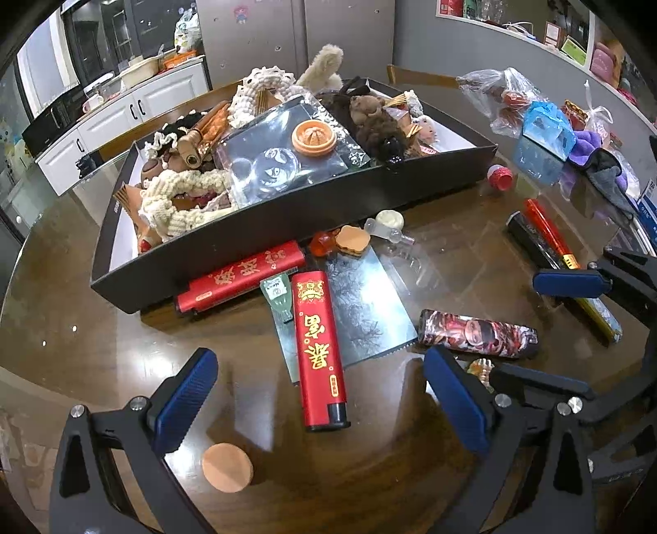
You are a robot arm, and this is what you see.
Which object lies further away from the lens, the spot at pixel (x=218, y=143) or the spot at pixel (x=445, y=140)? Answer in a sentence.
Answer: The farther one is the spot at pixel (x=445, y=140).
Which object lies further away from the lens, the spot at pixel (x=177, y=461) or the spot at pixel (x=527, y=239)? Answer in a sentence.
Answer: The farther one is the spot at pixel (x=527, y=239).
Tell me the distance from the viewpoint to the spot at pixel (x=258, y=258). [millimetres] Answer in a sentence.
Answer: The depth is 138 mm.
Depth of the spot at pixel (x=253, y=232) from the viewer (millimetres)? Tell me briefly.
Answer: Estimated at 127 mm.
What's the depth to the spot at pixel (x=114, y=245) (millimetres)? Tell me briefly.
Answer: 134 mm, roughly.
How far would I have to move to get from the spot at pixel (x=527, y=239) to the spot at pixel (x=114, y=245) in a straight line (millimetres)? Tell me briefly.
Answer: Close to 306 mm.
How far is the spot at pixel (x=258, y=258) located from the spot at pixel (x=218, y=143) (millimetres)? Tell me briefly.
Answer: Estimated: 85 mm.
